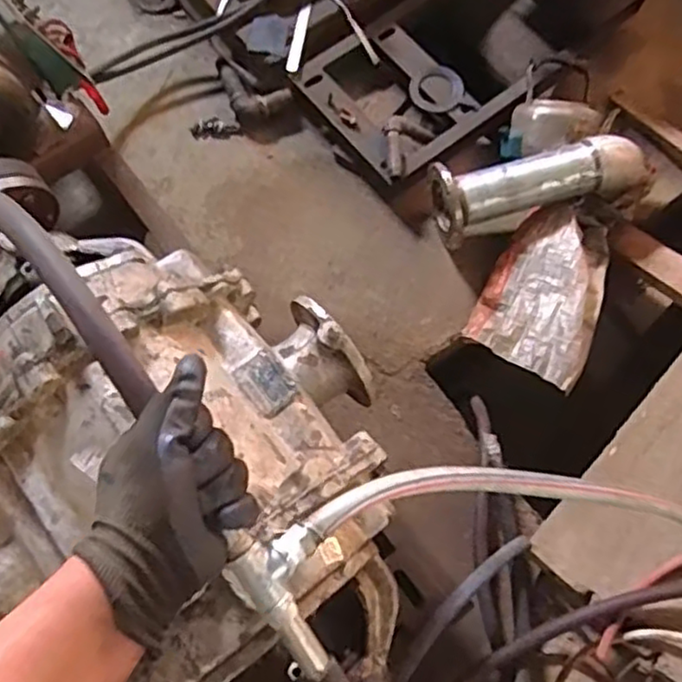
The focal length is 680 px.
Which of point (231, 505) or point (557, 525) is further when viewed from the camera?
point (557, 525)

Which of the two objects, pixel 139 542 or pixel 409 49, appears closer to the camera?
pixel 139 542

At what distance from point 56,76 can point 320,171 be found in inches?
24.68

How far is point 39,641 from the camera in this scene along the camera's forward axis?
1.156 ft

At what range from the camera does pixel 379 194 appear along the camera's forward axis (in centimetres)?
164.1

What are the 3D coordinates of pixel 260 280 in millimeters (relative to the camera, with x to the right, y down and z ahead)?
(-181, -136, 1543)

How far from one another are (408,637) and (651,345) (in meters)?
1.538

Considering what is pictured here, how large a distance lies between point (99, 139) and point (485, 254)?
36.30 inches

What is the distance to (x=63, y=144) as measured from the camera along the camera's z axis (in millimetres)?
1449

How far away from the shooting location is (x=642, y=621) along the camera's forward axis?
3.997 feet

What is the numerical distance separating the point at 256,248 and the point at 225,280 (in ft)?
1.932

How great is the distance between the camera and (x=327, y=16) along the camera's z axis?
5.506 ft

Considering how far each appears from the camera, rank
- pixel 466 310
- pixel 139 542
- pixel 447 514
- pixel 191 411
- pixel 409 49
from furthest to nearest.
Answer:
1. pixel 409 49
2. pixel 466 310
3. pixel 447 514
4. pixel 191 411
5. pixel 139 542

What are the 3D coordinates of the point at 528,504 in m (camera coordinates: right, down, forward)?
(0.375, 0.326, 1.363)

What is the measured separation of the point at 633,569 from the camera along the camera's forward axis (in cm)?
124.3

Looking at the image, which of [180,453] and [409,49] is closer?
[180,453]

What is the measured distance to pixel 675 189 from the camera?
1.675 meters

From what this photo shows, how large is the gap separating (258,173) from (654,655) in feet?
4.298

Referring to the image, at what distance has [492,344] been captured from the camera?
147.1 cm

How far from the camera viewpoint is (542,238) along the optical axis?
152.3cm

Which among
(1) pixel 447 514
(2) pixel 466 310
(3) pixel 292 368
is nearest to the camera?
(3) pixel 292 368

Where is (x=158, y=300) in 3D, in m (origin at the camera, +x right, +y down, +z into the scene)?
(-0.247, -0.054, 0.922)

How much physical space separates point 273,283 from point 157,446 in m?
1.151
